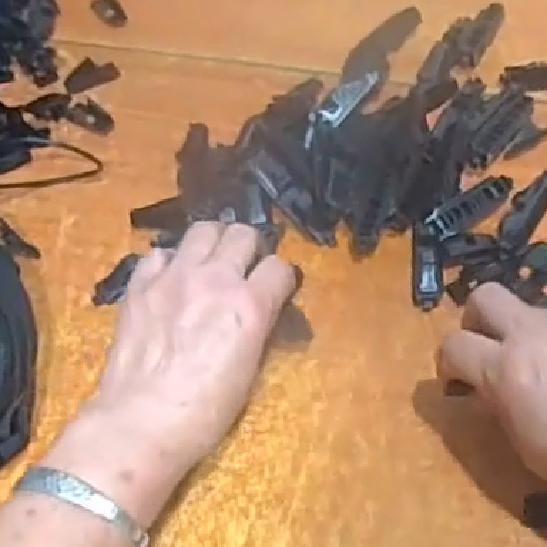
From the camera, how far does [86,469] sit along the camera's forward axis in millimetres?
358

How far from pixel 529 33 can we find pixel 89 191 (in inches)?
14.19

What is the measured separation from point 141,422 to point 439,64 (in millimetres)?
379

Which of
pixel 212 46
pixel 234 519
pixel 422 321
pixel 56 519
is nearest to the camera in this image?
pixel 56 519

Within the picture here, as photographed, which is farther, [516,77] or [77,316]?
[516,77]

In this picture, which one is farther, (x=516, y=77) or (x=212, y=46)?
(x=212, y=46)

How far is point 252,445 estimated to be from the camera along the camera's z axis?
0.461 m

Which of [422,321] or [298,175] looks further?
[298,175]

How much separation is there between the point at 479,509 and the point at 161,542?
16.8 cm

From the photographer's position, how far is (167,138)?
621 mm

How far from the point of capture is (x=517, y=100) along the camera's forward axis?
0.588 meters

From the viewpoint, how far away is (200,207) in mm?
556

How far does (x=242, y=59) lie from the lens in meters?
0.669

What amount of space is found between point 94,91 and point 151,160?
0.296 ft

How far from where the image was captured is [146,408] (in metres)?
0.382

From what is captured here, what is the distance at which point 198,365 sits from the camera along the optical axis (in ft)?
1.302

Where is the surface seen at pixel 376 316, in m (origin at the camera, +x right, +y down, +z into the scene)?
(0.064, 0.027, 0.500)

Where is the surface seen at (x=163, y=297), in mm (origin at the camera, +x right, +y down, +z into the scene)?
(-54, 12, 415)

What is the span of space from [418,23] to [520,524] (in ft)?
1.320

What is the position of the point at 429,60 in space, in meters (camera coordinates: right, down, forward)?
(0.120, -0.165, 0.619)

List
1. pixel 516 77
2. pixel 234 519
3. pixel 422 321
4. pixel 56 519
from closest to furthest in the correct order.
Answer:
pixel 56 519, pixel 234 519, pixel 422 321, pixel 516 77

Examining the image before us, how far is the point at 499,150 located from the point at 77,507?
362mm

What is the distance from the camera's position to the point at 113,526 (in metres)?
0.349
